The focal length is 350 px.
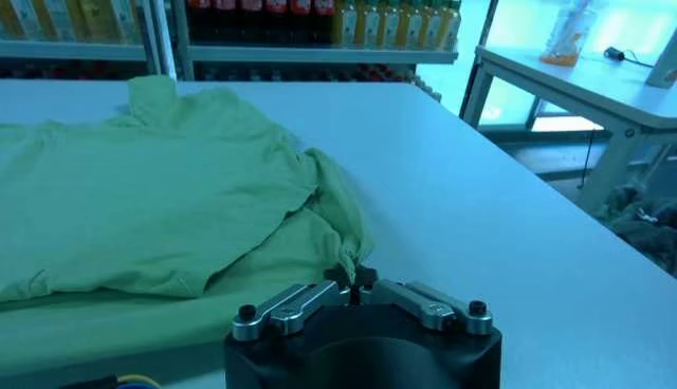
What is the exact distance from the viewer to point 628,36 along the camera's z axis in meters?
1.902

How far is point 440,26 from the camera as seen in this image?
1.109 metres

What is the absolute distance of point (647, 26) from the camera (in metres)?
1.879

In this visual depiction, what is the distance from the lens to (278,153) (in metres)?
0.383

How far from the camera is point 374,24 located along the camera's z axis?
3.487 ft

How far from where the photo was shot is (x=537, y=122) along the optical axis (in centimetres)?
227.2

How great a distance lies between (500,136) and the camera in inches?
86.31

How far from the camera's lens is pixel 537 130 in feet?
7.500
